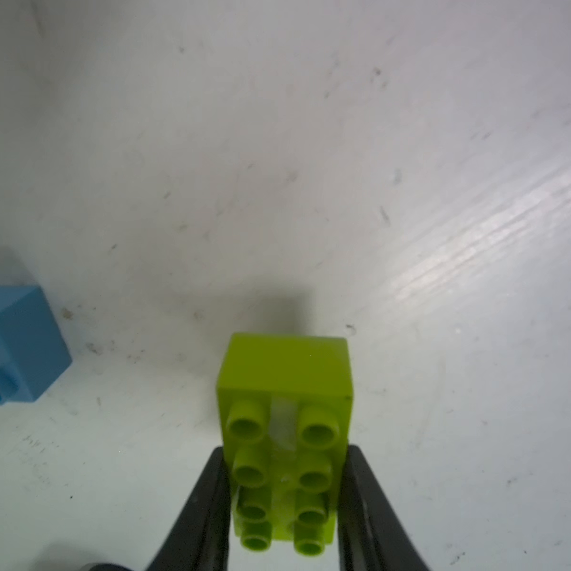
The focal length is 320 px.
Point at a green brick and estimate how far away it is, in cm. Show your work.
Location: (285, 389)
Endpoints: (223, 441), (346, 447)
Size in the image = √((346 − 223)² + (447 − 441)²) = 123 px
Physical size ≈ 2.9 cm
Depth = focal length × physical size ÷ size in the image = 320 × 2.9 ÷ 123 = 7.5 cm
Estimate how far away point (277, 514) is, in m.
0.087
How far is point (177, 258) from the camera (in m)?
0.098
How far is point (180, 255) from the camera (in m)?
0.097
